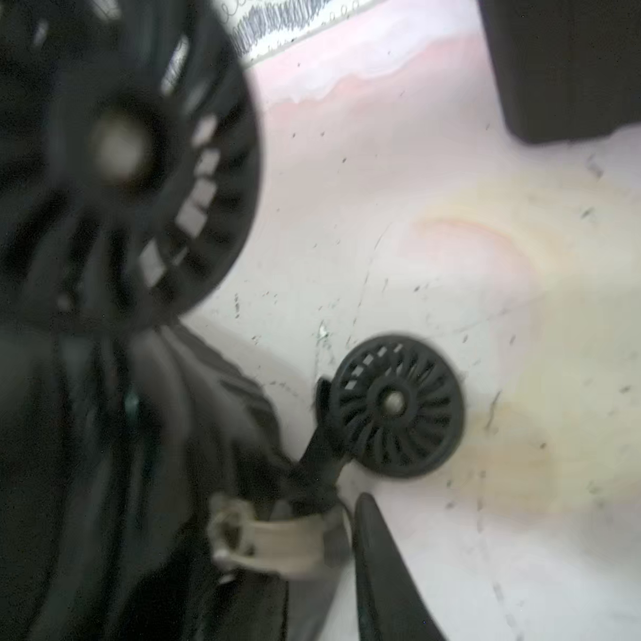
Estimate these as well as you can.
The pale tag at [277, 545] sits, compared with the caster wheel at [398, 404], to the left in the photo.
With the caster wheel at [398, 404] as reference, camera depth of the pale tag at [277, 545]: closer.
